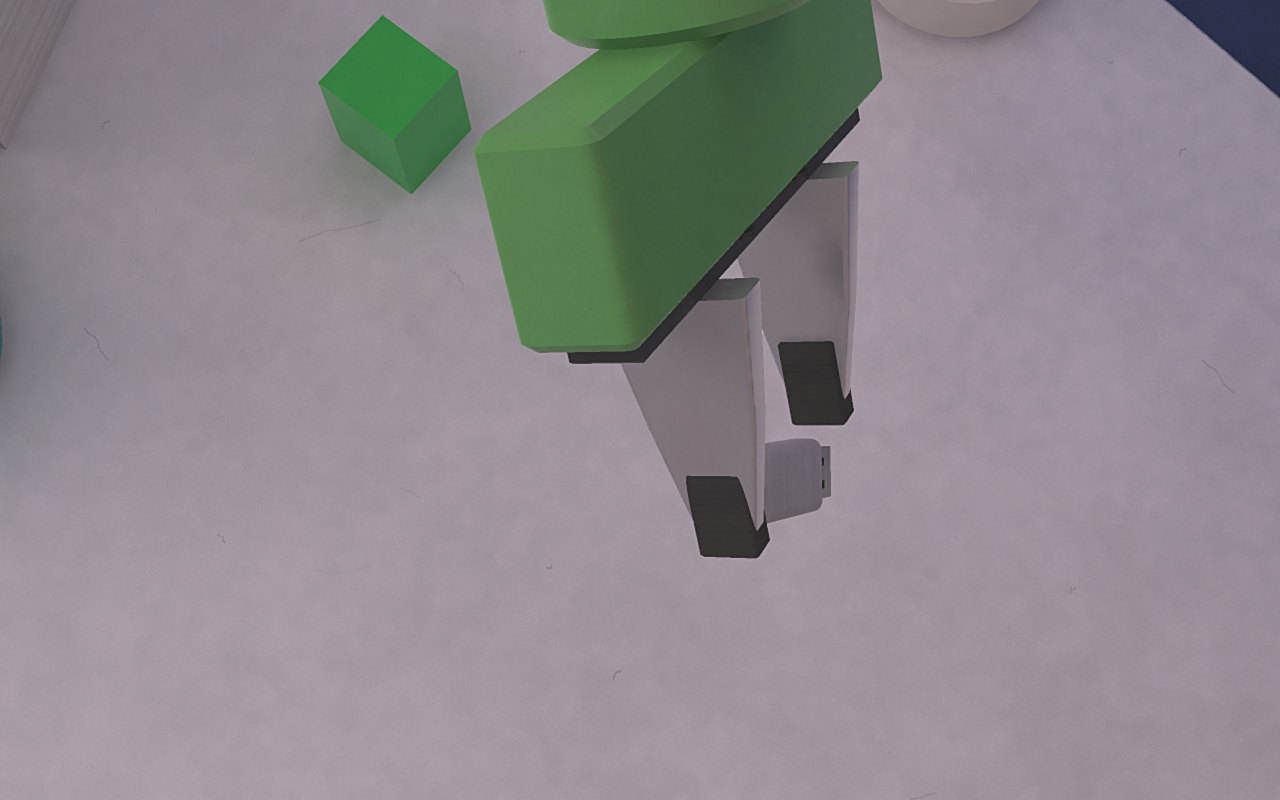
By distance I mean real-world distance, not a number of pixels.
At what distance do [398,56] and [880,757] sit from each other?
320 millimetres

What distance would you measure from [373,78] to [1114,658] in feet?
1.158

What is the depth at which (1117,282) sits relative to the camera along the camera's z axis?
73.0 cm

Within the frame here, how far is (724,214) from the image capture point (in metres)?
0.354

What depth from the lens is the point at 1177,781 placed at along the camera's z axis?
67.0 cm

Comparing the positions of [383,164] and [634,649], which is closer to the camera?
[634,649]

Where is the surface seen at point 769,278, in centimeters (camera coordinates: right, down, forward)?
(3.0, -2.8, 42.5)

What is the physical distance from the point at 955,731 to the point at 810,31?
1.157 feet

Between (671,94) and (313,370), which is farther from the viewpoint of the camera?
(313,370)

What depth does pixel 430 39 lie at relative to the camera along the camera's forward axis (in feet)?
2.524

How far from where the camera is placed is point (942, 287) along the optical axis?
2.398 feet

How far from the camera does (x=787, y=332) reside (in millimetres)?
429

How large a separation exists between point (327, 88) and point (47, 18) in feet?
0.452

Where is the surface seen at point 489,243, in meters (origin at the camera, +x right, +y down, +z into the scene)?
(-0.060, -0.062, 0.740)

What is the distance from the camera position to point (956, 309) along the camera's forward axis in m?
0.728

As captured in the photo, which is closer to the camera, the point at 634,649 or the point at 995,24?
the point at 634,649

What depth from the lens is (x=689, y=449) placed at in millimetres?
378

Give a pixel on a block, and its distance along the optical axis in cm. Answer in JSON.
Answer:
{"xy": [396, 104], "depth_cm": 70.4}
